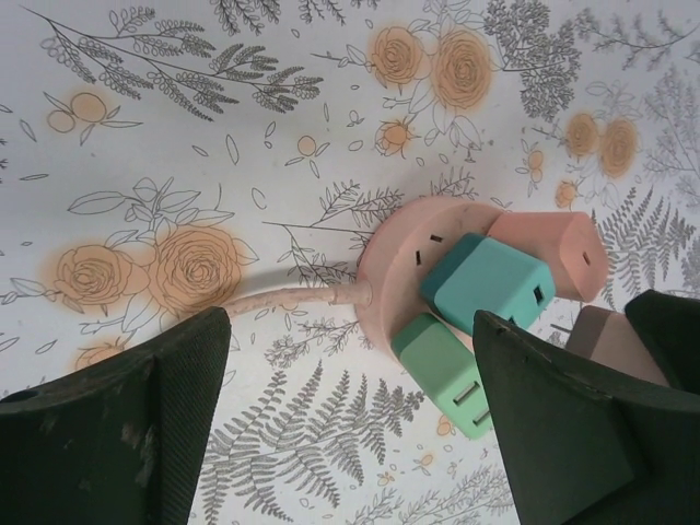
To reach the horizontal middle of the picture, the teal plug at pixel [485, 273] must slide left.
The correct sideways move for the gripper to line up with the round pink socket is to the right.
